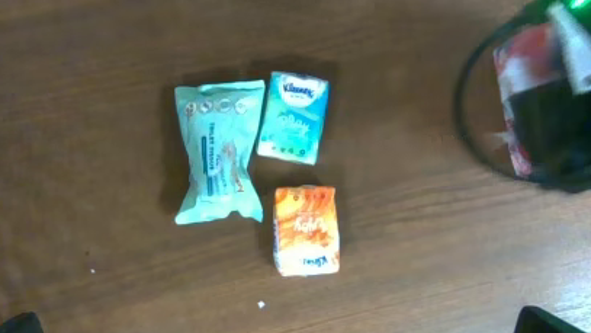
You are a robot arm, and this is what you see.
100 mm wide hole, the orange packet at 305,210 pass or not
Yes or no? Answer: yes
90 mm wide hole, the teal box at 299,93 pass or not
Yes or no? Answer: yes
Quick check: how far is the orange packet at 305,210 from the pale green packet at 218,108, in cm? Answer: 11.4
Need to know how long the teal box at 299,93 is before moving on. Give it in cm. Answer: 7.4
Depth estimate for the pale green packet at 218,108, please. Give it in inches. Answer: 15.6
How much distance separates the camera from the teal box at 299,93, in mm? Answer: 413
